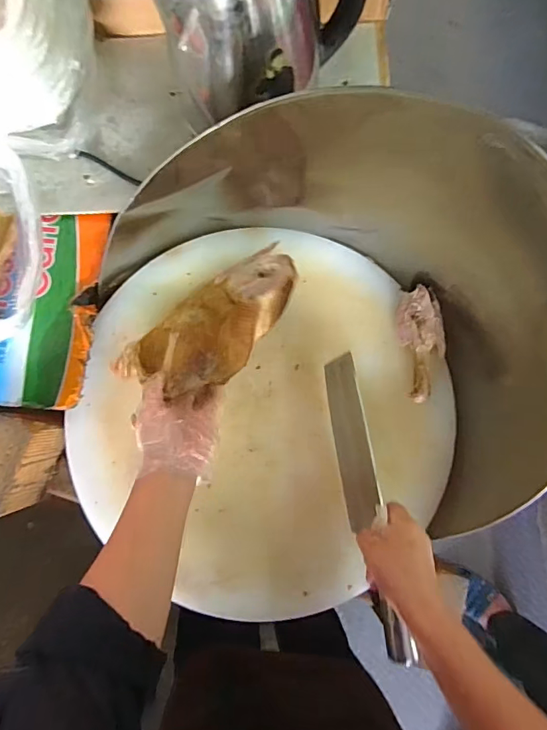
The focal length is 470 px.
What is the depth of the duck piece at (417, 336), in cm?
57.6
